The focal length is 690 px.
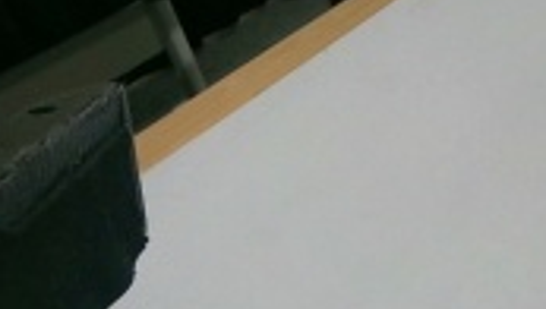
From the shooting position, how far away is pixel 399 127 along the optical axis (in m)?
0.432

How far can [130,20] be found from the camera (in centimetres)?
186.3

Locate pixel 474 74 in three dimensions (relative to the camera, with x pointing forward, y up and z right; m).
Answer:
(0.456, 0.056, 0.139)

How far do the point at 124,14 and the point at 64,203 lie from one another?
1840mm

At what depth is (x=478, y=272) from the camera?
0.304m

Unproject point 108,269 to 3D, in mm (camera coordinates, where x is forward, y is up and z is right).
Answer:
(90, -14, -19)

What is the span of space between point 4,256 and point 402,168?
0.335 m

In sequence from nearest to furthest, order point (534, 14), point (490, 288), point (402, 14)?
point (490, 288) → point (534, 14) → point (402, 14)

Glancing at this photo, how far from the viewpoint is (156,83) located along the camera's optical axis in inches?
89.42

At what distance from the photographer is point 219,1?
2449 mm

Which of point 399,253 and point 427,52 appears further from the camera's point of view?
point 427,52

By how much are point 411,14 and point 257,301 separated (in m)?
0.327

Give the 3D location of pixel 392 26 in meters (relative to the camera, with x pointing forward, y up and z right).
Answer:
(0.567, 0.107, 0.101)

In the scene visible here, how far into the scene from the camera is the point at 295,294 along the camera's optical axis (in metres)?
0.337

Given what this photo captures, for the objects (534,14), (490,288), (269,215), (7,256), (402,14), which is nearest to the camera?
(7,256)

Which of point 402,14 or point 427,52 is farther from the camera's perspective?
point 402,14

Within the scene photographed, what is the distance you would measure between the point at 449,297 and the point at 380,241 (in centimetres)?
5.8

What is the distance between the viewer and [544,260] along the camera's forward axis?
0.295m

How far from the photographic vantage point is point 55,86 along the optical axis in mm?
1810

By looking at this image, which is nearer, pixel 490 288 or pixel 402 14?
pixel 490 288

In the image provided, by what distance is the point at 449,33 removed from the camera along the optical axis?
52.6 cm

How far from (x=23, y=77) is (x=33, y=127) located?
1764mm

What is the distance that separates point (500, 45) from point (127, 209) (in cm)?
43.6
